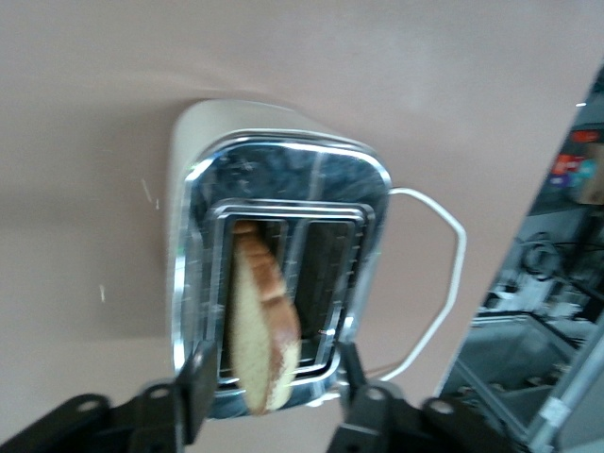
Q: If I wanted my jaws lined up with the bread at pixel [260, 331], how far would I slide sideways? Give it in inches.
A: 0.6 in left
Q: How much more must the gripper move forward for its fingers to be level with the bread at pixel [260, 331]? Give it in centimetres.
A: 5.1 cm
